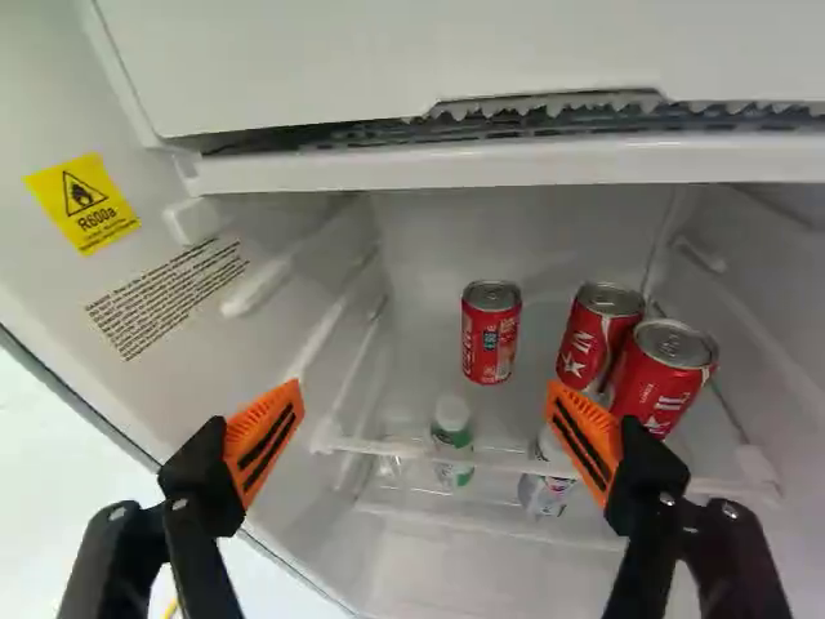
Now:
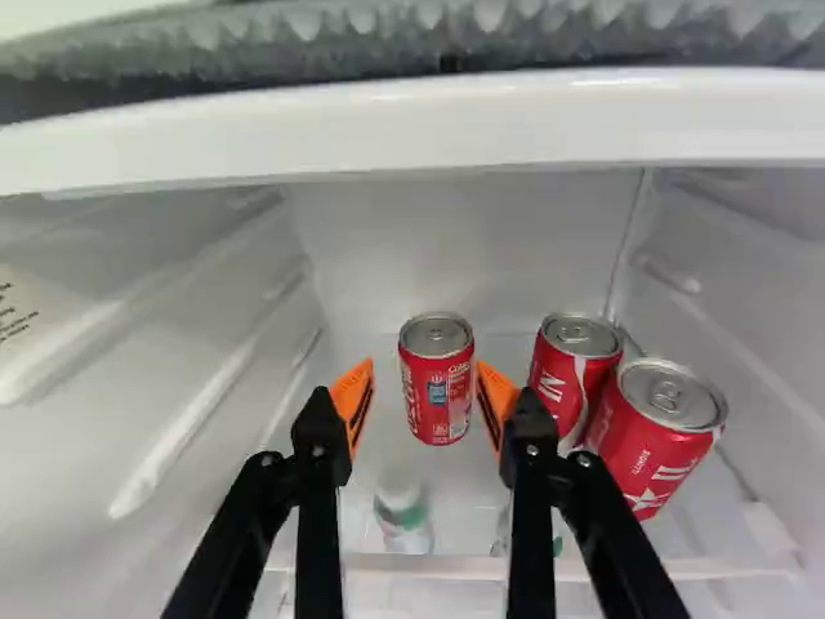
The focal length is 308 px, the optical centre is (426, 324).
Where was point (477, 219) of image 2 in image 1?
[529, 202]
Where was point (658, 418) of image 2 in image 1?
[661, 359]
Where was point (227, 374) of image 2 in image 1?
[333, 317]
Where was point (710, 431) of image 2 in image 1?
[700, 369]
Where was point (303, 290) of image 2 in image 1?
[377, 259]
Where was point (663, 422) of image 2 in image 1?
[664, 362]
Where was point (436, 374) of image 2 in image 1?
[491, 324]
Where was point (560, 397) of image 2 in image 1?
[588, 349]
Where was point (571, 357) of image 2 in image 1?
[599, 316]
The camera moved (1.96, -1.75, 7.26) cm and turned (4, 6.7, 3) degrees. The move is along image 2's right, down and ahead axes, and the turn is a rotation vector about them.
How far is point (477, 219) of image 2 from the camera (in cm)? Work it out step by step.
In image 1: (529, 202)
Lens distortion: small
Without the rotation = (529, 202) rotated by (-4, -6.7, -3) degrees = (483, 225)
Parallax in x = 483 − 477 = 6 px, too small to triangulate
Estimated depth ≈ 33.9 cm
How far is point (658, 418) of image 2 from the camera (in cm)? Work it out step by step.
In image 1: (661, 359)
Lens distortion: small
Without the rotation = (661, 359) rotated by (-4, -6.7, -3) degrees = (612, 367)
Parallax in y = 367 − 418 = -51 px
Pixels from centre = 367 − 324 = 43 px
Depth = (focal length × move down − pixels from centre × move ahead) ÷ parallax = (308 × (-1.75) − 43 × 7.26) ÷ (-51) = (-539 − 312.18) ÷ (-51) = -851.18 ÷ (-51) = 16.7 cm
